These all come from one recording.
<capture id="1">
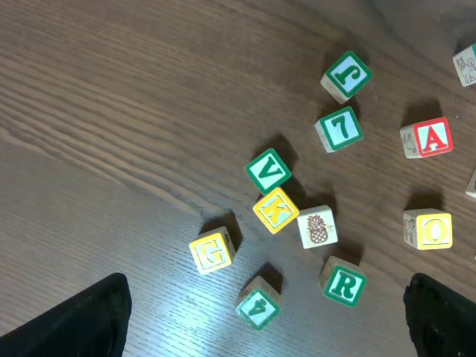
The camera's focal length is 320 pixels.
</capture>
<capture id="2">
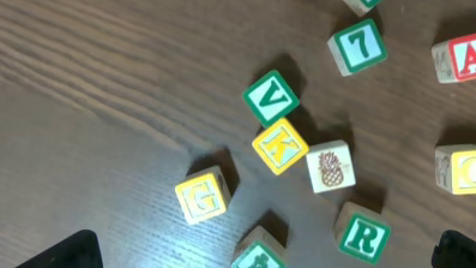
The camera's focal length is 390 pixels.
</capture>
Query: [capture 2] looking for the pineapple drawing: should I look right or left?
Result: right
